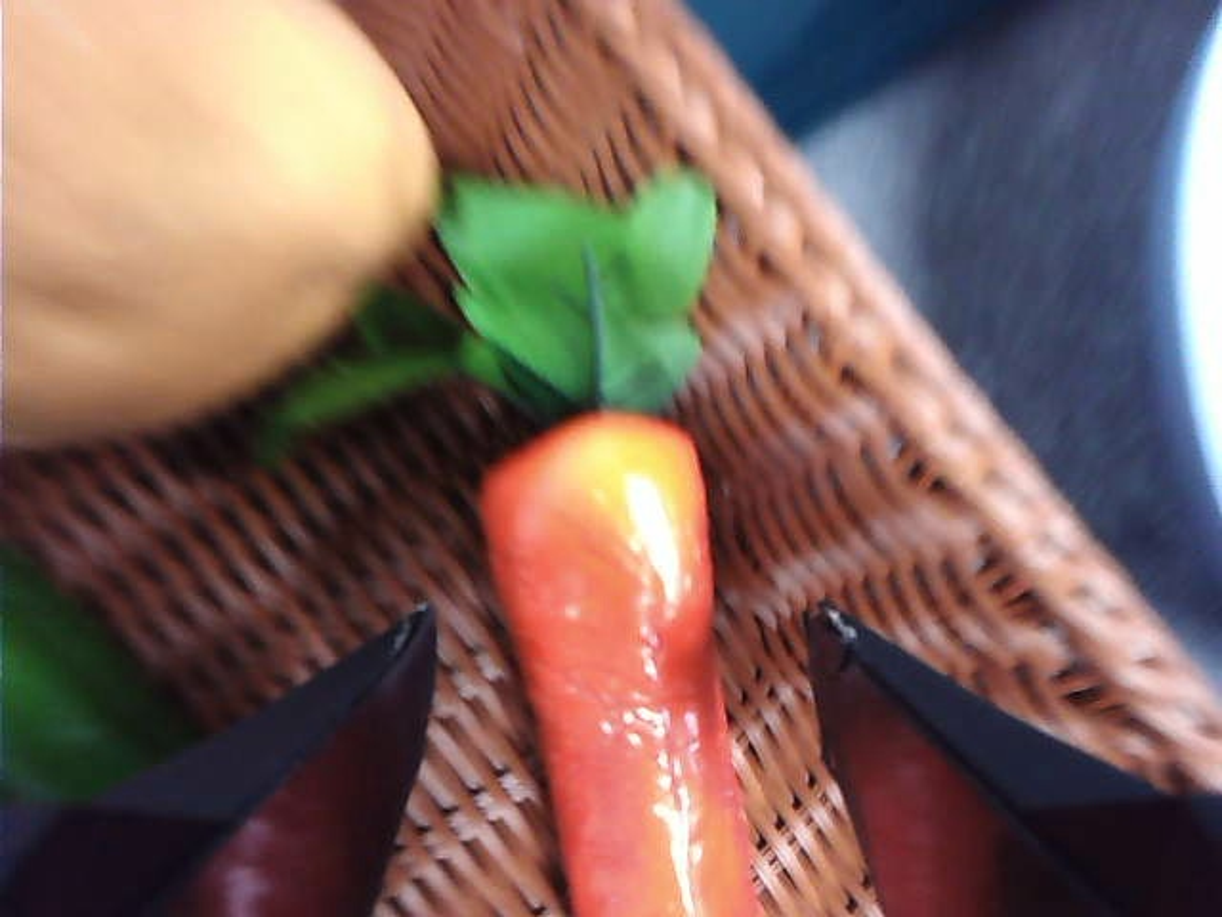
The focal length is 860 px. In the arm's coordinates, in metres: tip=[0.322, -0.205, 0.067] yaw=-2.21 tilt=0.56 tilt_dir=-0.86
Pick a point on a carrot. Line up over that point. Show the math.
Carrot: at (611, 652)
Where the gripper would land: (596, 656)
Error right in the image ≈ -0.005 m
Error up in the image ≈ 0.003 m
Image right, in the arm's axes = (cos(yaw), sin(yaw)) = (cos(-2.21), sin(-2.21)) = (-0.597, -0.803)
Image up, in the arm's axes = (-sin(yaw), cos(yaw)) = (0.803, -0.597)
Move = error right × image right + error up × image up = -0.005 × (-0.597, -0.803) + 0.003 × (0.803, -0.597) = (0.005, 0.002) m
Goal = tip + move = (0.322, -0.205) + (0.005, 0.002) = (0.327, -0.203) m
Distance to move = √(0.005² + 0.002²) = 0.005 m
Lined up to begin with (within 0.02 m)? 0.005 < 0.02, so yes
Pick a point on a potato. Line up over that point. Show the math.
Potato: at (193, 193)
Where the gripper would land: (596, 656)
Error right in the image ≈ -0.061 m
Error up in the image ≈ 0.063 m
Image right, in the arm's axes = (cos(yaw), sin(yaw)) = (cos(-2.21), sin(-2.21)) = (-0.597, -0.803)
Image up, in the arm's axes = (-sin(yaw), cos(yaw)) = (0.803, -0.597)
Move = error right × image right + error up × image up = -0.061 × (-0.597, -0.803) + 0.063 × (0.803, -0.597) = (0.087, 0.011) m
Goal = tip + move = (0.322, -0.205) + (0.087, 0.011) = (0.409, -0.194) m
Distance to move = √(0.087² + 0.011²) = 0.088 m
Lined up to begin with (within 0.02 m)? 0.088 ≥ 0.02, so no
